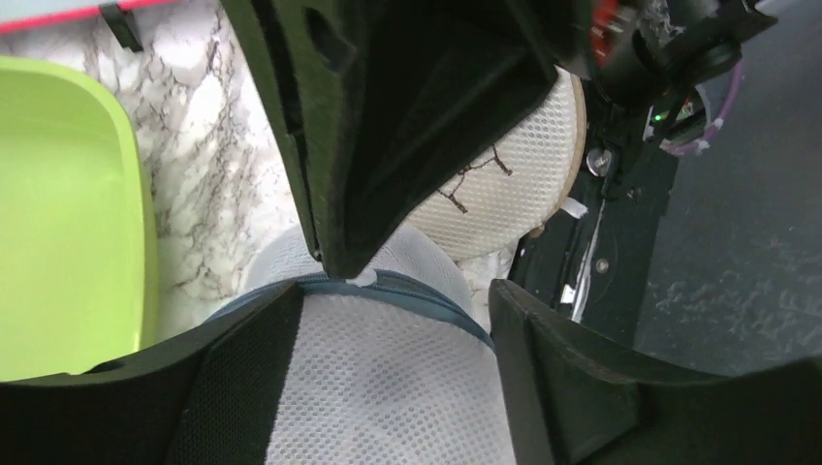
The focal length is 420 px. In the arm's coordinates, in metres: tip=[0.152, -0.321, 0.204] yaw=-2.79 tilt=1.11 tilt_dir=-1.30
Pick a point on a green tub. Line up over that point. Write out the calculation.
Green tub: pixel (78, 237)
Going straight down, the gripper lands at: (388, 294)
Error right in the image ≈ -0.212 m
Error up in the image ≈ 0.055 m
Image right, in the arm's axes = (cos(yaw), sin(yaw)) = (cos(-2.79), sin(-2.79)) = (-0.939, -0.344)
Image up, in the arm's axes = (-sin(yaw), cos(yaw)) = (0.344, -0.939)
Move = error right × image right + error up × image up = -0.212 × (-0.939, -0.344) + 0.055 × (0.344, -0.939) = (0.218, 0.021) m
Goal = tip + move = (0.152, -0.321) + (0.218, 0.021) = (0.370, -0.300) m
Distance to move = √(0.218² + 0.021²) = 0.219 m
Lined up already (within 0.02 m)? 0.219 ≥ 0.02, so no
